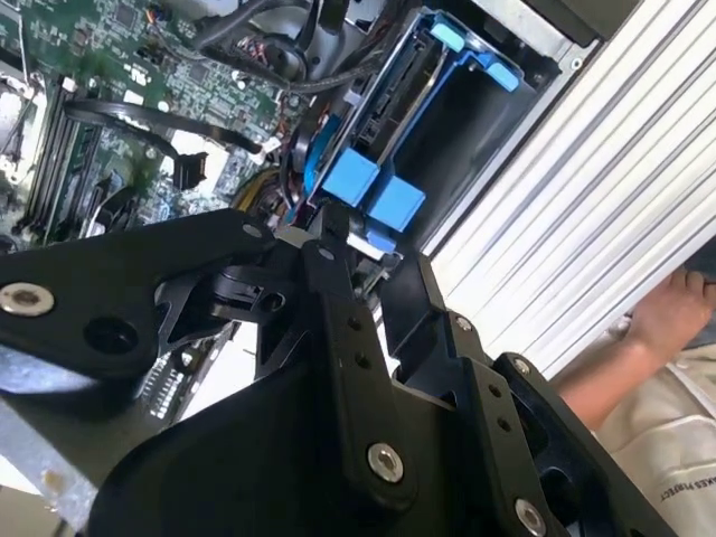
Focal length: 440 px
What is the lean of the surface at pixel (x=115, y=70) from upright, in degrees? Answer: about 88 deg
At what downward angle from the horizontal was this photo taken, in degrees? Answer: about 59 deg
